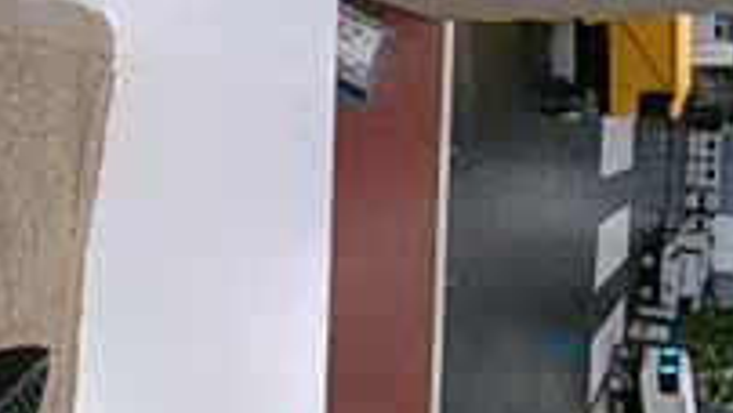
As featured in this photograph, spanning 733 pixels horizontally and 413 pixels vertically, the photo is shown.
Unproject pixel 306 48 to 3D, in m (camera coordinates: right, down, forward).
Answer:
(-0.030, -0.079, 0.390)

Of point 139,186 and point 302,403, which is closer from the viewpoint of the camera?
point 139,186

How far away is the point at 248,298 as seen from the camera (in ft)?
1.193

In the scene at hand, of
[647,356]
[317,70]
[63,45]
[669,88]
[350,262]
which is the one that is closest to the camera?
[63,45]

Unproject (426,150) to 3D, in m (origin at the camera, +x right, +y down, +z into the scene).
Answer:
(0.222, -0.214, 2.960)

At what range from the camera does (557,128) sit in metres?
4.907

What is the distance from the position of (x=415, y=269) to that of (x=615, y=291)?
502.9 cm

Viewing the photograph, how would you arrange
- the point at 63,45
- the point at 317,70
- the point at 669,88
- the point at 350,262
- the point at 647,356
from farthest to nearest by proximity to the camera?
the point at 647,356 → the point at 669,88 → the point at 350,262 → the point at 317,70 → the point at 63,45

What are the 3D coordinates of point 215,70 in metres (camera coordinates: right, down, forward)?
(-0.063, -0.057, 0.325)

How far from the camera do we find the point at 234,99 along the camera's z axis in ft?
1.113

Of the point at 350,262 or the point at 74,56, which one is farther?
the point at 350,262

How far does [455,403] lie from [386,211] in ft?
4.132

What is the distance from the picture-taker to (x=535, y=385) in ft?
15.984

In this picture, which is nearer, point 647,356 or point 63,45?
point 63,45

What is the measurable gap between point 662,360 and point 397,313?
5.043 metres

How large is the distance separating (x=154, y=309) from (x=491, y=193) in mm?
3560

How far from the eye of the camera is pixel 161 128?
299 millimetres

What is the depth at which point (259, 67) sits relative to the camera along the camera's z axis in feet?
1.162

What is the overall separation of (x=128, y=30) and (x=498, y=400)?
408.2cm

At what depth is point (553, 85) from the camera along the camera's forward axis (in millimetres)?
4778

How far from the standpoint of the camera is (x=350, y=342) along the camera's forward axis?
254.8 cm

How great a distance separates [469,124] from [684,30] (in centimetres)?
157.0

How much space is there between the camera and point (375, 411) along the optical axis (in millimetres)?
2794
